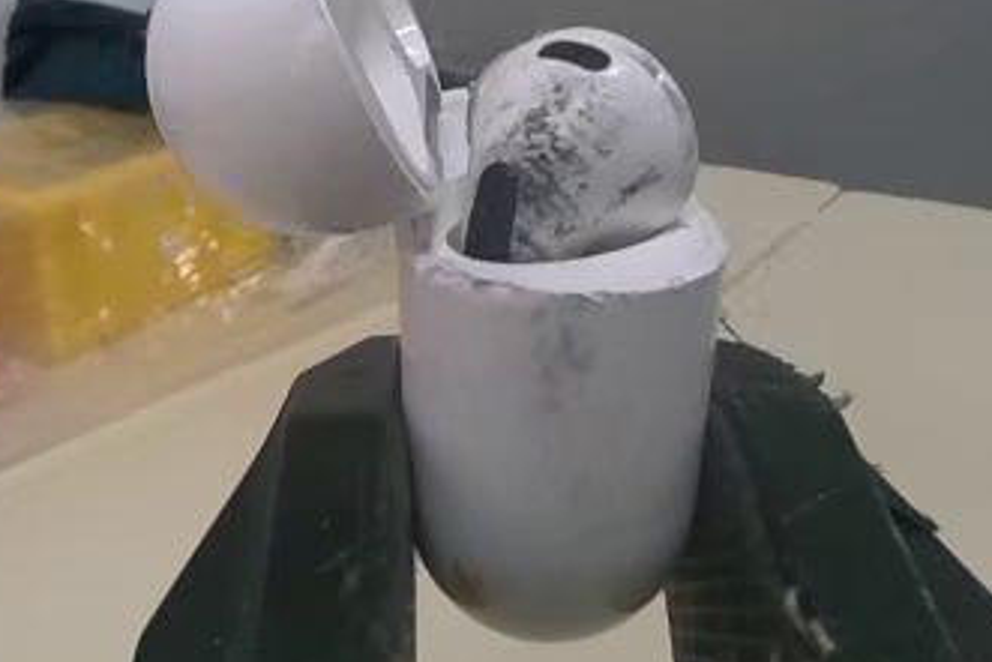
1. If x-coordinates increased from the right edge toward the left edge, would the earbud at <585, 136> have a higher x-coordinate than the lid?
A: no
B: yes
A
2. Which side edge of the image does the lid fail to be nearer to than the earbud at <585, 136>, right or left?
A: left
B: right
B
